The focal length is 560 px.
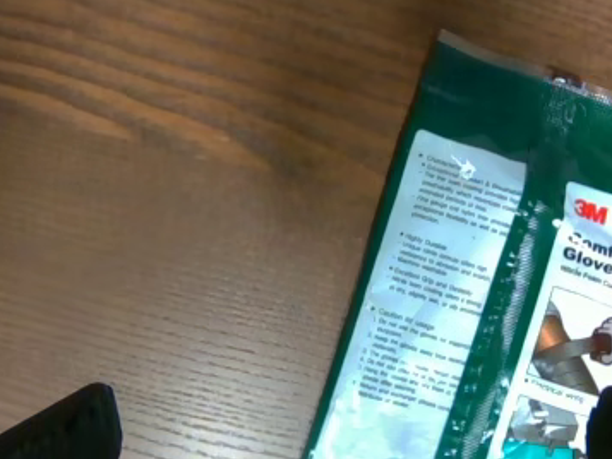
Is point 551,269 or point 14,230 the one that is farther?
point 14,230

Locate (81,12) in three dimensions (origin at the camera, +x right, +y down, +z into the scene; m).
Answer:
(-0.099, -0.096, 0.252)

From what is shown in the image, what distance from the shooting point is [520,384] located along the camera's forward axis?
228mm

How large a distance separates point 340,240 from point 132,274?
9.2 centimetres

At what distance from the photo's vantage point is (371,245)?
241 mm

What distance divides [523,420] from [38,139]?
24.1cm

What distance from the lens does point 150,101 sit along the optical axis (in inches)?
9.85

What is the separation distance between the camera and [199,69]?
0.250 meters

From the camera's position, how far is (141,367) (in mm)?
248

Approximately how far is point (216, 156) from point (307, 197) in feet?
0.145

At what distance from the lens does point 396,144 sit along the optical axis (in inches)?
9.75

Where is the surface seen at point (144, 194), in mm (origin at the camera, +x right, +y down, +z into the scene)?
(-70, -16, 250)

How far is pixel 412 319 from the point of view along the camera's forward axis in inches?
9.24

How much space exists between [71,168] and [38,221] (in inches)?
1.06

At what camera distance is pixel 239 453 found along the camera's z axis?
247 millimetres

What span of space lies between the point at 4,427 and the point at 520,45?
28.5cm

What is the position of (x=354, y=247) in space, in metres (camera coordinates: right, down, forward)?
(0.022, 0.008, 0.247)

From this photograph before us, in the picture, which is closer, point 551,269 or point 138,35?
point 551,269

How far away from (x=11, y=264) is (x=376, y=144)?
16.8 centimetres

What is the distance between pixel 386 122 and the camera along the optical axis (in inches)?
9.77
